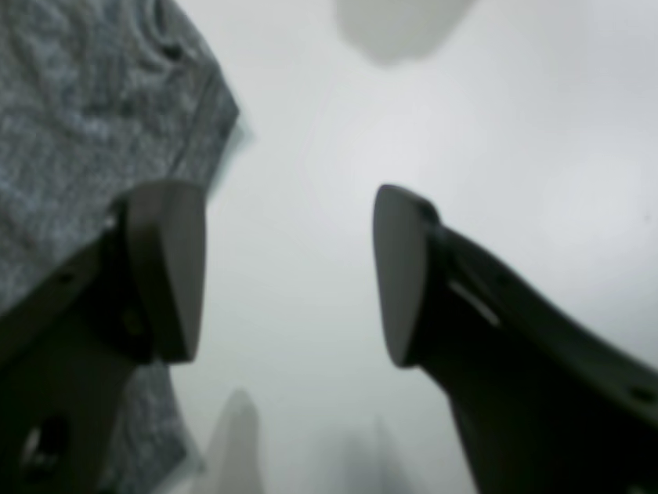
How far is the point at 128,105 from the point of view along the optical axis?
0.192 meters

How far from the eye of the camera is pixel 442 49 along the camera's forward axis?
0.833 feet

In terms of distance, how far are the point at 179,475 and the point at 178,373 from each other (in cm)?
3.6

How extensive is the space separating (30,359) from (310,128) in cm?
17.8

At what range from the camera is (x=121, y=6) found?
209 mm

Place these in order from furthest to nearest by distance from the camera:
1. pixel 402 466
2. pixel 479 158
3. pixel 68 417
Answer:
pixel 479 158
pixel 402 466
pixel 68 417

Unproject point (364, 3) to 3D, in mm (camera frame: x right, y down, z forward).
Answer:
(20, -141, 251)

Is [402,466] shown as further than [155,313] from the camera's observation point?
Yes

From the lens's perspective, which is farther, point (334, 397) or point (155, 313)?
point (334, 397)

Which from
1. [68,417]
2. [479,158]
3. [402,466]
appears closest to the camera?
[68,417]

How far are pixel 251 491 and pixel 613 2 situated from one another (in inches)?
14.10

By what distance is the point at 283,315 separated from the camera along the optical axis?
182 mm

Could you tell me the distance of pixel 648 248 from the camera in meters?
0.236

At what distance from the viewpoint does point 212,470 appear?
0.156 m

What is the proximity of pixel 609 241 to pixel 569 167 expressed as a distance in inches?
1.73

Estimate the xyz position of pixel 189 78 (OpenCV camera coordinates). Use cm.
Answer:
(-6.9, -8.2, 20.4)

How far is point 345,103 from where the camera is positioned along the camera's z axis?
22.6 centimetres

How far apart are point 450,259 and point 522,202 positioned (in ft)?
0.555

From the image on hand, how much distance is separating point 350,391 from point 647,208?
19.0 cm

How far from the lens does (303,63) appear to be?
8.92 inches

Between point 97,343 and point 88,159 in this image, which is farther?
point 88,159

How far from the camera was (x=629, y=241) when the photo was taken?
236 mm

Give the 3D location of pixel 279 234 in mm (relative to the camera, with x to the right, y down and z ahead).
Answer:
(-23, -6, 194)
